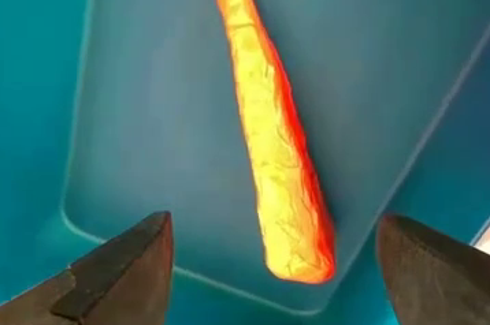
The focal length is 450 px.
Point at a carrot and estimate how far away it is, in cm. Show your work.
Pixel: (270, 141)
Endpoints: (254, 0), (306, 282)
Size in pixels = sqrt((306 - 254)^2 + (282 - 0)^2) = 287 px
Real size ≈ 13.0 cm
Depth = focal length * real size / size in pixels = 450 * 13.0 / 287 = 20.4 cm
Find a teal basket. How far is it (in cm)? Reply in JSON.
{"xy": [107, 112], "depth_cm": 23.3}
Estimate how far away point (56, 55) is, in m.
0.200
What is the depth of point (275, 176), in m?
0.198
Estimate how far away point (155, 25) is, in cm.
20.7
